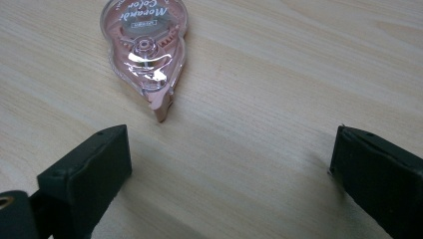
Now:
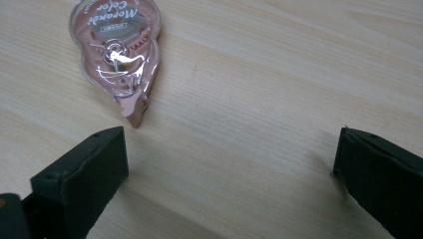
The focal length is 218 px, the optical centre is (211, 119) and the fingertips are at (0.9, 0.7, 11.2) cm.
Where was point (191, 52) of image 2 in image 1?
[216, 52]
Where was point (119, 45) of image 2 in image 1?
[149, 41]
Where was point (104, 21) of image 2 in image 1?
[134, 18]
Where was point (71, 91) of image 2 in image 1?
[98, 83]
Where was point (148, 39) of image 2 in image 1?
[175, 37]
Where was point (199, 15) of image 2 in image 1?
[224, 17]
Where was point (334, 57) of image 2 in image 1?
[358, 64]
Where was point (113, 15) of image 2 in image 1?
[143, 12]
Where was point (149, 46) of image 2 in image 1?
[176, 44]
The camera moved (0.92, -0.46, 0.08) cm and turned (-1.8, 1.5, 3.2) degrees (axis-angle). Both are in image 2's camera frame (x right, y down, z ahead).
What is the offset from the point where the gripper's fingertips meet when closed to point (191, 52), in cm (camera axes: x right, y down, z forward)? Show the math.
Match in image 1: (216, 52)
Lens distortion: small
With the camera's turn undone = (216, 52) rotated by (1.8, -1.5, -3.2) degrees = (206, 44)
Parallax in x = 206 - 191 = 15 px
Pixels from centre = 206 - 211 = -5 px
Depth = (focal length × move right - pixels from centre × move ahead) / parallax = (218 × 0.92 - (-5) × 0.08) / 15 = (200.56 - (-0.4)) / 15 = 200.96 / 15 = 13.4 cm
Right of the camera = (x - centre x) × depth / focal length = (191 - 211) × 13.4 / 218 = -1.2 cm
Down from the camera = (y - centre y) × depth / focal length = (52 - 119) × 13.4 / 218 = -4.1 cm
From the fingertips = (right, down, depth) - fingertips = (-1.2, -4.1, 13.4) - (0.9, 0.7, 11.2) = (-2.1, -4.8, 2.2) cm
Between the fingers? no
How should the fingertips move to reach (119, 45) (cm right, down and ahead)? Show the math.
Match in image 1: (149, 41)
Lens distortion: small
With the camera's turn undone = (149, 41) rotated by (1.8, -1.5, -3.2) degrees = (137, 36)
Parallax in x = 137 - 119 = 18 px
Pixels from centre = 137 - 211 = -74 px
Depth = (focal length × move right - pixels from centre × move ahead) / parallax = (218 × 0.92 - (-74) × 0.08) / 18 = (200.56 - (-5.92)) / 18 = 206.48 / 18 = 11.5 cm
Right of the camera = (x - centre x) × depth / focal length = (119 - 211) × 11.5 / 218 = -4.9 cm
Down from the camera = (y - centre y) × depth / focal length = (45 - 119) × 11.5 / 218 = -3.9 cm
From the fingertips = (right, down, depth) - fingertips = (-4.9, -3.9, 11.5) - (0.9, 0.7, 11.2) = (-5.8, -4.6, 0.3) cm
Between the fingers? no
